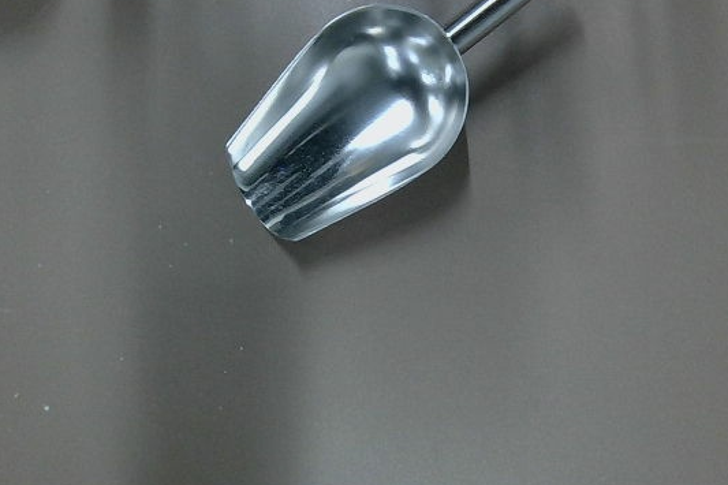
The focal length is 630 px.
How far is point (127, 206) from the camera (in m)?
0.37
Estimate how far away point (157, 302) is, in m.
0.37
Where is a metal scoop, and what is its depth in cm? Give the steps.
Position in the image: (365, 111)
Opposite edges: (361, 8), (465, 112)
Size in pixels = sqrt((465 - 361)^2 + (112 - 8)^2) = 147 px
True size ≈ 8.0 cm
Depth = focal length * true size / size in pixels = 630 * 8.0 / 147 = 34.3 cm
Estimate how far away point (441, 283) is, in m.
0.36
